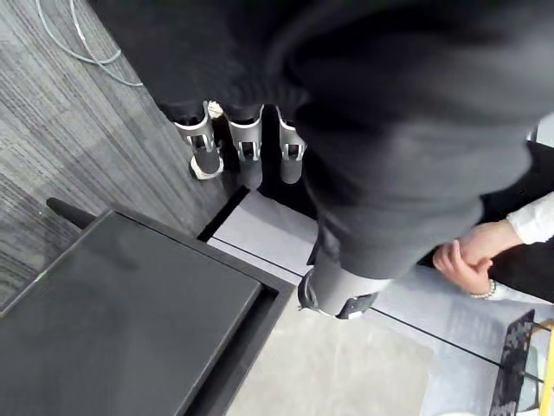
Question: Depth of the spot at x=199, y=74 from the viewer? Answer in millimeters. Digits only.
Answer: 76

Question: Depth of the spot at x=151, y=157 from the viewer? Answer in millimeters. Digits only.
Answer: 801

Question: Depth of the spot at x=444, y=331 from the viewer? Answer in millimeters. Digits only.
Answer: 661

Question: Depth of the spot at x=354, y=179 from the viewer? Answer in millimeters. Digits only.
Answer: 68

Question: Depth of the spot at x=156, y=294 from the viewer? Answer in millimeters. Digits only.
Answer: 330

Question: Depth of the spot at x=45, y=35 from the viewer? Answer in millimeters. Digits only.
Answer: 514

